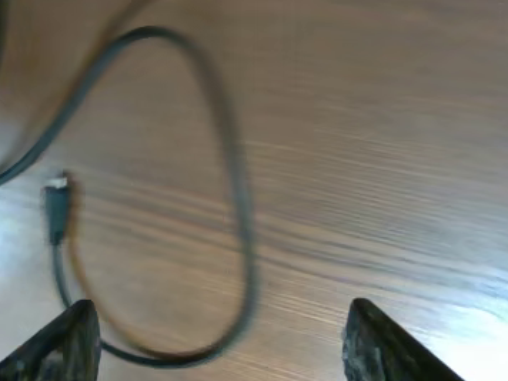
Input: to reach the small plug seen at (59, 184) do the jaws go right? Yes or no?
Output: no
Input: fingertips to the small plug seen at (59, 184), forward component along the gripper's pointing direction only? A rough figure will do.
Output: ~19 cm
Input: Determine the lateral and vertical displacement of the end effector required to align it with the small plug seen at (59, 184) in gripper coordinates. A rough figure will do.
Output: left 10 cm, down 6 cm
